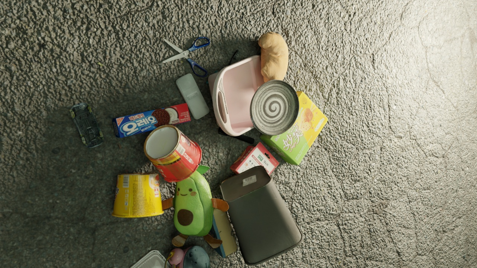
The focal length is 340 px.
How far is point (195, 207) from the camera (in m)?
0.94
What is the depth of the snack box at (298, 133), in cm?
118.7
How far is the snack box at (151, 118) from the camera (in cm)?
96.1
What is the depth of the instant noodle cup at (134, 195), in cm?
92.9
